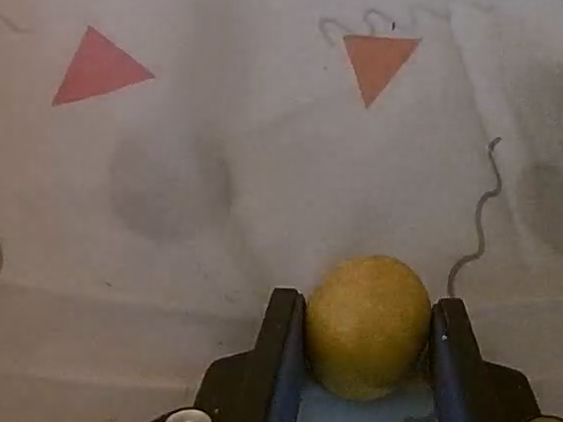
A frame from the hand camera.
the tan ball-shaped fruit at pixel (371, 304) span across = 2.2 centimetres
